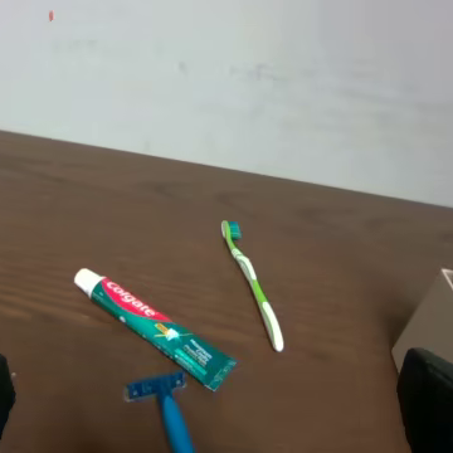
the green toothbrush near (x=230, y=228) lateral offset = right: 0.04 meters
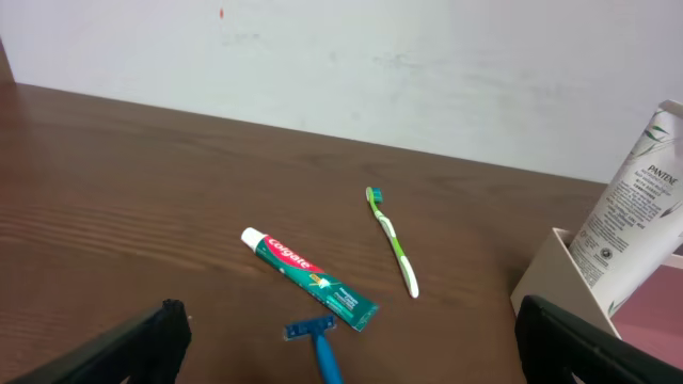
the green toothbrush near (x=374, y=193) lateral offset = right: 0.04 meters
